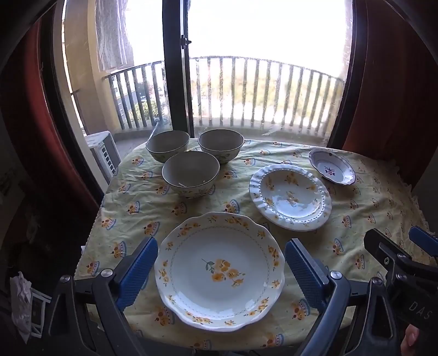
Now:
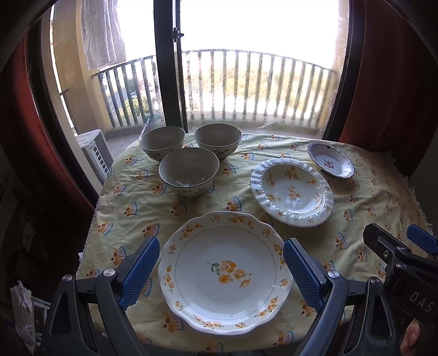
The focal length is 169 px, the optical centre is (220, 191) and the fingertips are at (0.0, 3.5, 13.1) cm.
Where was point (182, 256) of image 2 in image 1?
[178, 253]
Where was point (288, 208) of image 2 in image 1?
[285, 212]
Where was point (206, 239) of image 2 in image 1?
[203, 238]
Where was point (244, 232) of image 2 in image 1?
[240, 232]
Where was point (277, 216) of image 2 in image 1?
[273, 219]
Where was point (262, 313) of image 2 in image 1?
[251, 312]
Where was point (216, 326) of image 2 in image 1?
[205, 322]
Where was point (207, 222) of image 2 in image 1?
[205, 222]
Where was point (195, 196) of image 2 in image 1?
[196, 197]
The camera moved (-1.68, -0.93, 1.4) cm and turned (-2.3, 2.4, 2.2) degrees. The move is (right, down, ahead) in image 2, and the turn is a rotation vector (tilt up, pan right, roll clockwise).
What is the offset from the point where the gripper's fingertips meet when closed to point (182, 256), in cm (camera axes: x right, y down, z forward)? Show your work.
In image 1: (178, 253)
Lens distortion: small
Corrected for the turn = (178, 253) rotated by (2.3, -2.4, -2.2) degrees = (173, 248)
Shift in x = 173 - 182 = -9 px, too small to triangulate
Depth by eye ~ 26.9 cm
Right of the camera ~ -6.6 cm
Down from the camera ~ 11.2 cm
Offset = (right, down, depth) - fingertips = (-6.6, 11.2, 26.9) - (0.0, 3.5, 13.1) = (-6.6, 7.7, 13.8) cm
Is that point where the fingertips would close? no
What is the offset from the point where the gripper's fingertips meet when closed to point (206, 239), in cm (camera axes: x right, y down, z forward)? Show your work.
In image 1: (203, 238)
Lens distortion: small
Corrected for the turn = (203, 238) rotated by (2.3, -2.4, -2.2) degrees = (198, 232)
Shift in x = 198 - 206 = -8 px, too small to triangulate
Depth by eye ~ 29.9 cm
Right of the camera ~ -2.5 cm
Down from the camera ~ 8.8 cm
Offset = (right, down, depth) - fingertips = (-2.5, 8.8, 29.9) - (0.0, 3.5, 13.1) = (-2.5, 5.3, 16.8) cm
Is that point where the fingertips would close? no
